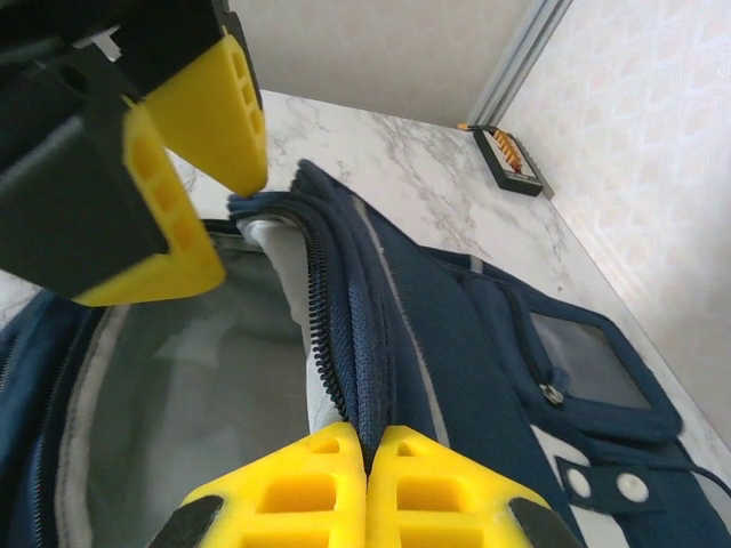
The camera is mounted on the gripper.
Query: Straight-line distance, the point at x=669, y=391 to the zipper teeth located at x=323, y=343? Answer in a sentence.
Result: The distance of the point at x=669, y=391 from the zipper teeth located at x=323, y=343 is about 0.506 m.
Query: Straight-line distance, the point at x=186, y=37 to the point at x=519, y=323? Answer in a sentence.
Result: The distance of the point at x=186, y=37 from the point at x=519, y=323 is about 0.270 m.
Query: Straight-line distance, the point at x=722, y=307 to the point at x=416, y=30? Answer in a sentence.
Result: The distance of the point at x=722, y=307 from the point at x=416, y=30 is about 0.533 m.
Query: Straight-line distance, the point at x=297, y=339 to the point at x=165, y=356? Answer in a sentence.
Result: The distance of the point at x=297, y=339 from the point at x=165, y=356 is about 0.079 m.
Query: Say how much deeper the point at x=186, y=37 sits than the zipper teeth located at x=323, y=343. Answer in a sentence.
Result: Measured from the camera, the point at x=186, y=37 sits behind the zipper teeth located at x=323, y=343 by 0.071 m.
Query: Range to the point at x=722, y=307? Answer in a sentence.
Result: Along the camera's viewing axis, the point at x=722, y=307 is 0.445 m out.
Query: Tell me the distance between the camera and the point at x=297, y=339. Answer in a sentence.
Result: From the viewpoint of this photo, the point at x=297, y=339 is 0.288 m away.
